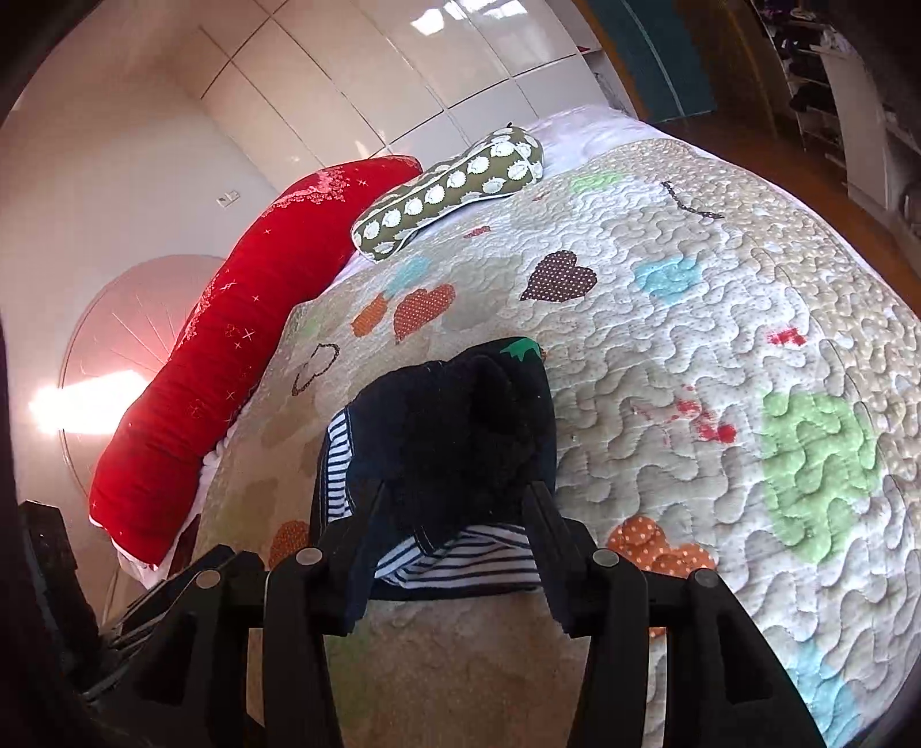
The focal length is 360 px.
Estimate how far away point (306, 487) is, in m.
0.320
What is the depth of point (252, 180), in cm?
179.4
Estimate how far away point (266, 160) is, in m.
1.771
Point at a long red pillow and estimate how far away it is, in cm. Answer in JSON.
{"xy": [295, 248], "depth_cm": 72.8}
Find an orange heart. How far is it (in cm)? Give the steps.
Pixel: (420, 307)
Opposite edges: (394, 324), (452, 286)
Apparent size = √((452 - 394)² + (324 - 286)²) = 69 px
Physical size ≈ 8.3 cm
Depth = focal length · physical size / apparent size = 360 · 8.3 / 69 = 43.3 cm
